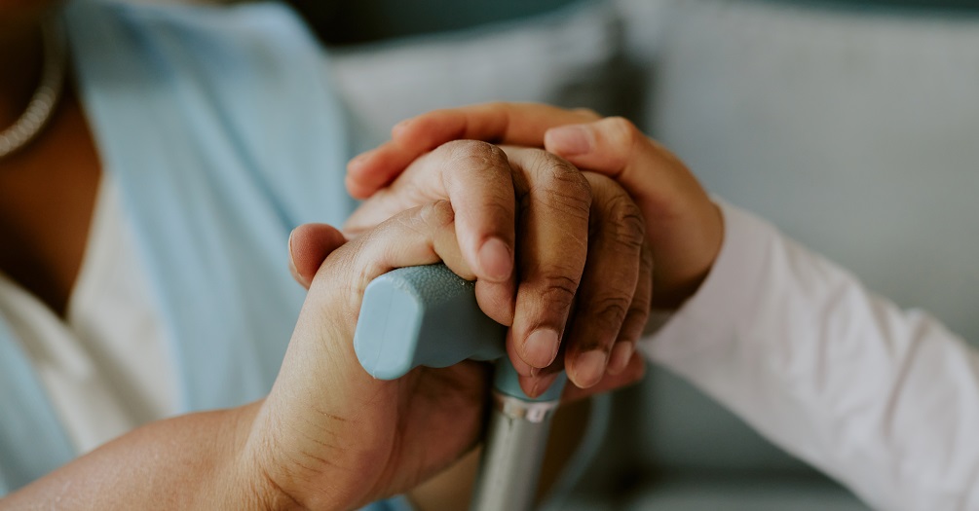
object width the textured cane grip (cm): 4
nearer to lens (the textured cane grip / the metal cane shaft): textured cane grip
